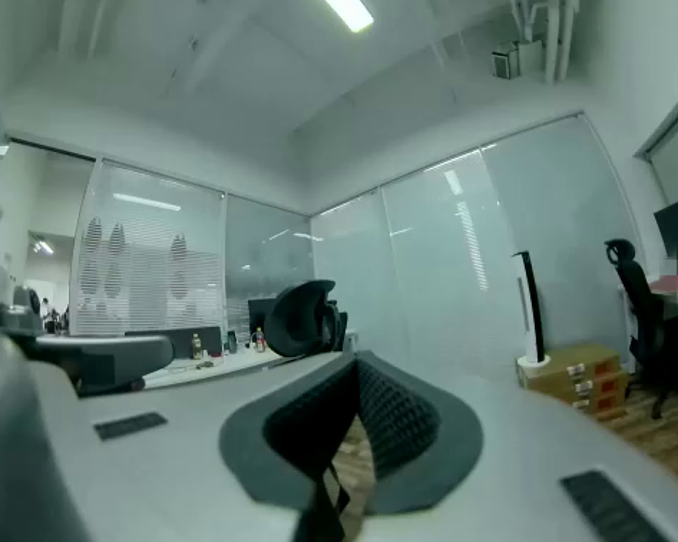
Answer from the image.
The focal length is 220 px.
Input: What is the distance between the camera and point (300,154) in m? Roughly is fine. Return JSON.
Output: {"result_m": 3.3}
Input: How far away does point (456,198) sit from the point where this was shot in m? Roughly is fine. Return JSON.
Output: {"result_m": 1.9}
Input: Let me know the depth of point (357,257). Answer in m. Roughly is fine. Return JSON.
Output: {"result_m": 2.7}
